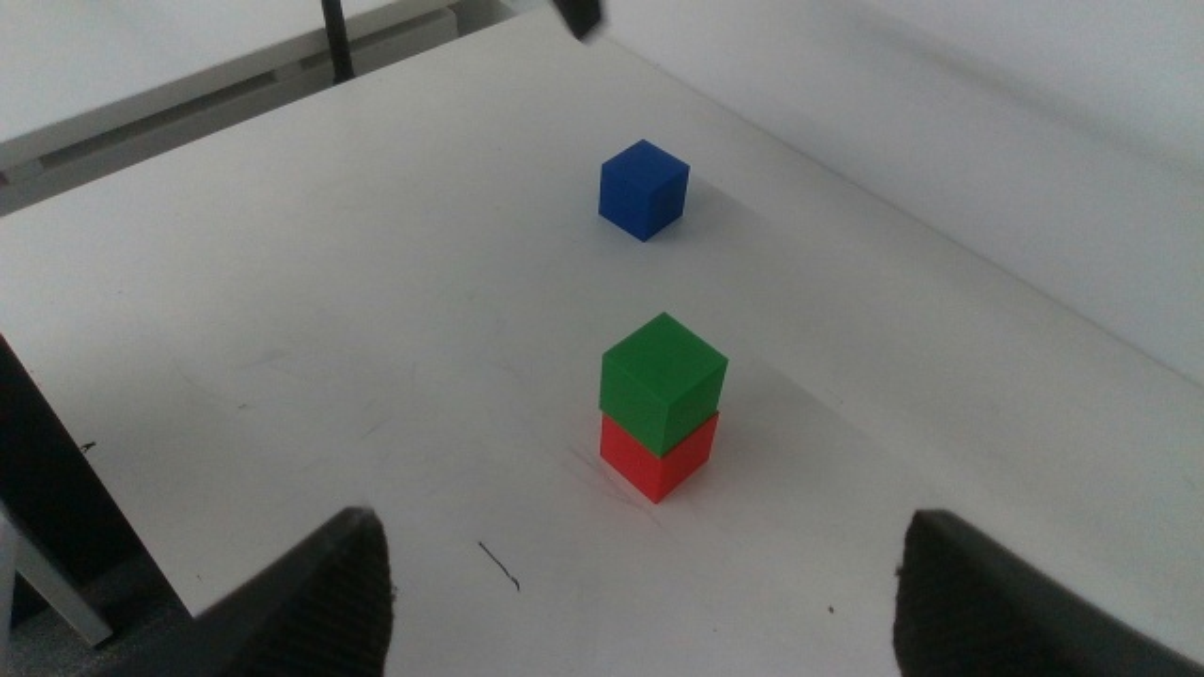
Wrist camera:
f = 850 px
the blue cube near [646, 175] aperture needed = 7.6 cm.
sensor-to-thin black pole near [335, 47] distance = 83.7 cm.
